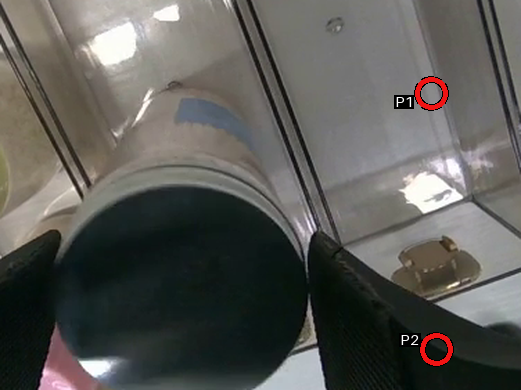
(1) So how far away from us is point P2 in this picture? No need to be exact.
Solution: ~0.07 meters
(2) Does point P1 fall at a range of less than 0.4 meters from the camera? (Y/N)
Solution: Y
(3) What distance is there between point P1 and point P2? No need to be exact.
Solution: ~0.21 meters
